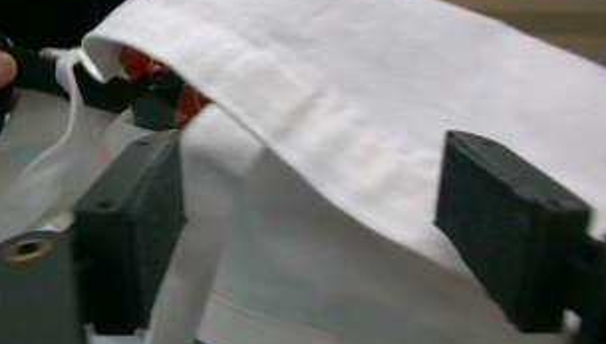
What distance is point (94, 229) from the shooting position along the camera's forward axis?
0.222 feet

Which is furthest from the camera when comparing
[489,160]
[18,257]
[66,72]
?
[66,72]

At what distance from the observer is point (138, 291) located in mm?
71

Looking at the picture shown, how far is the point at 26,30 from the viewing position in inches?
55.19

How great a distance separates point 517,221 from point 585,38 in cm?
170.4

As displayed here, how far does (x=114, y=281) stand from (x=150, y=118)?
17.3 centimetres

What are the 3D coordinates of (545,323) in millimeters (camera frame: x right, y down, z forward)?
(41, 26, 76)

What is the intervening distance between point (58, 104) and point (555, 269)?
0.833 ft

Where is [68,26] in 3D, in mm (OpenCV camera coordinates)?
(-803, -497, 1418)

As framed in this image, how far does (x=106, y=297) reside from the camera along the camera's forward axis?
0.232 feet

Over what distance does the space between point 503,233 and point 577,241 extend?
1.1cm

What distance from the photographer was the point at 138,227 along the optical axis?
70 millimetres

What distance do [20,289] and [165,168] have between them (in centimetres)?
3.6

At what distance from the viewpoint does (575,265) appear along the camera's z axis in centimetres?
7.3

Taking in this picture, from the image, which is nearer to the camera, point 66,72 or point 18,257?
point 18,257

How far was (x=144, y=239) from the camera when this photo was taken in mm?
73

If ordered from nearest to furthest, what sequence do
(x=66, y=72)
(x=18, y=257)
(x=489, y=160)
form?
(x=18, y=257) < (x=489, y=160) < (x=66, y=72)

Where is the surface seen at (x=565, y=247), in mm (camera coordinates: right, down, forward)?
(43, 12, 72)

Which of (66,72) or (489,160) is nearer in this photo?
(489,160)

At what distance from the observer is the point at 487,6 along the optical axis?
1.44 m

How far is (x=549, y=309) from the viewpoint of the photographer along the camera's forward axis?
7.5cm
